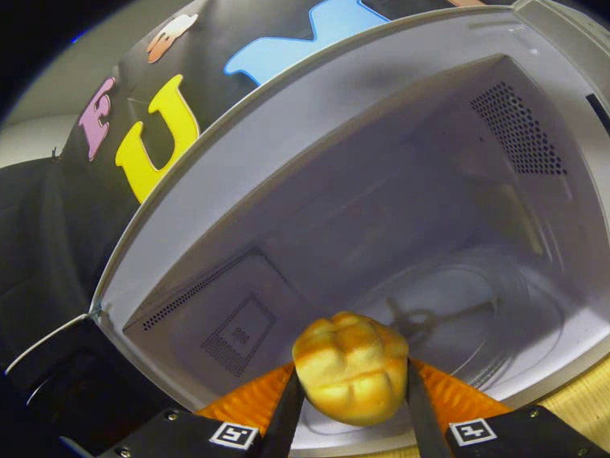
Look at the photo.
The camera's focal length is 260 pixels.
Query: What distance is the spot at pixel (x=193, y=205) from the camera at? Spell it out.
Result: ninety millimetres
Query: Let me know the depth of the golden bread roll seen at (x=352, y=368). Spell it out.
Result: one hundred three millimetres
Query: How far off is the white microwave seen at (x=283, y=130) from whoever took this picture? Spell it out.
Result: seventy-six millimetres
